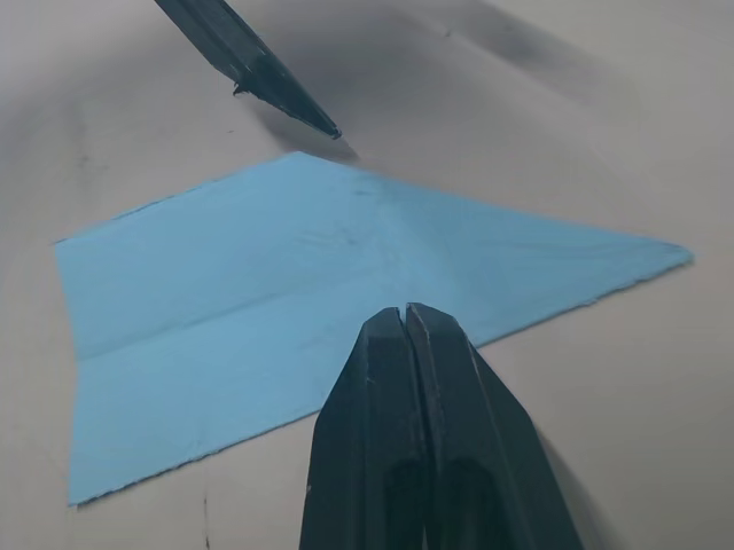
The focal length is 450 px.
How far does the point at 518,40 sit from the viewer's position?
0.163m

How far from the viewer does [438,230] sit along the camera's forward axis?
0.389ft

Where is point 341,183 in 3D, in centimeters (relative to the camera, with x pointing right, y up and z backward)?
(-0.8, 2.7, -13.6)

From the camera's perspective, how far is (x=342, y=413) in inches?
2.62

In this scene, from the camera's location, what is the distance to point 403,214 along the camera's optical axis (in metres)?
0.124

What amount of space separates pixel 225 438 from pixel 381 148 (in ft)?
0.315

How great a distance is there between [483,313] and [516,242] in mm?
22

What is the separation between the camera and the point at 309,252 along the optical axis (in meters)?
0.123

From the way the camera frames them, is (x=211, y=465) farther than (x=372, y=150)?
No

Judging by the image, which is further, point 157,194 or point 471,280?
point 157,194

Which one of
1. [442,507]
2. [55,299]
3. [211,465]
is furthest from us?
[55,299]

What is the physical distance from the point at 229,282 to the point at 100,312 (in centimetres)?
4.0

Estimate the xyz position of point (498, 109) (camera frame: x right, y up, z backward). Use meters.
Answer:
(0.042, 0.052, -0.144)

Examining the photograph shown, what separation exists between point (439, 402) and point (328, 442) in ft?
0.055

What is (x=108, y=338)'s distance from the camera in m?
0.121

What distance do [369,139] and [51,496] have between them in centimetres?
12.7

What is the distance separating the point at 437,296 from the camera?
10.6 cm

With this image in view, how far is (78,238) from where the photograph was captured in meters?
0.148

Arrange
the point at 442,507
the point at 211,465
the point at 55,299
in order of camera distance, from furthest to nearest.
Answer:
the point at 55,299 > the point at 211,465 > the point at 442,507

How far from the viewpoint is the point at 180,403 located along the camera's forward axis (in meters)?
0.104

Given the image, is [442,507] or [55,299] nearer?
[442,507]

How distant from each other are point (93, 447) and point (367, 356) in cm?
7.6

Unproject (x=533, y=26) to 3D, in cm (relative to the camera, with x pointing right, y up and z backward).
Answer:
(6.2, 9.2, -16.6)
